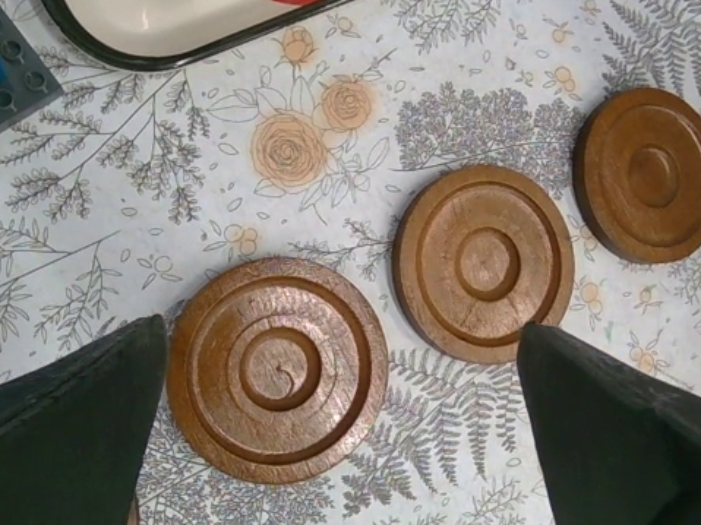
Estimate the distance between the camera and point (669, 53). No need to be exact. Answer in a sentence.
That's 41 cm.
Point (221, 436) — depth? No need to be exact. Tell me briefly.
30 cm from the camera.
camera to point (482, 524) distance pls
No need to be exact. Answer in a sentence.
I'd say 35 cm.
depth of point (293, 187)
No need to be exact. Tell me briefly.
Somewhere near 32 cm.
